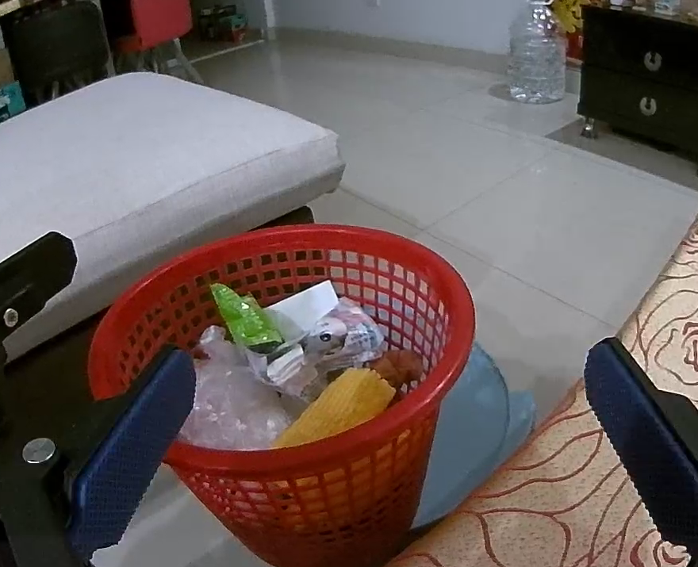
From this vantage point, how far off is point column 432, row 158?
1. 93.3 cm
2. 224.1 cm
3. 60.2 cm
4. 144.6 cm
4. 144.6 cm
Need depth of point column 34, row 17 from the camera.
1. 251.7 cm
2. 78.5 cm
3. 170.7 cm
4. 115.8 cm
3. 170.7 cm
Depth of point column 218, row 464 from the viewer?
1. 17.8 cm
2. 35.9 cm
1. 17.8 cm
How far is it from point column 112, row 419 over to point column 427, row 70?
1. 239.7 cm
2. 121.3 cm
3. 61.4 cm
1. 239.7 cm
